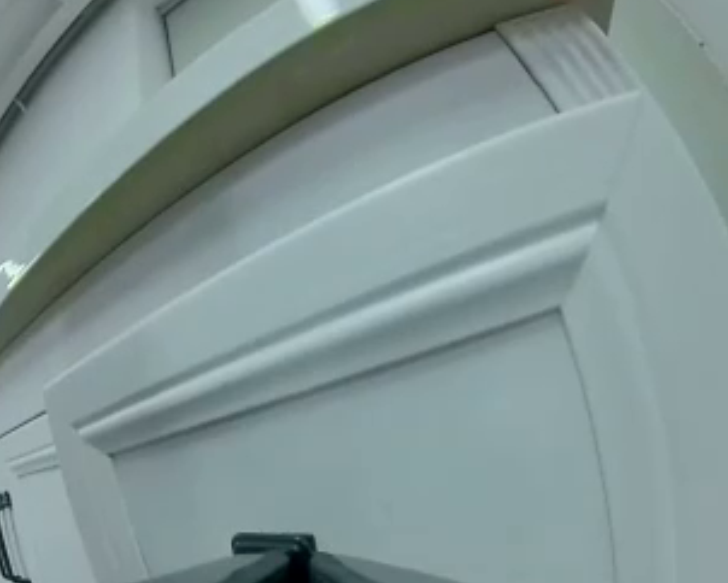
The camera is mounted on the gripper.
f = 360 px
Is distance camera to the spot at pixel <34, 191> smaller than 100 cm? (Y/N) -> N
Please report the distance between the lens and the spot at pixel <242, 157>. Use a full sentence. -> The spot at pixel <242, 157> is at a depth of 21.1 cm.
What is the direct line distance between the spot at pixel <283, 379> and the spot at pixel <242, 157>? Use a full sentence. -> The distance of the spot at pixel <283, 379> from the spot at pixel <242, 157> is about 15.0 cm.
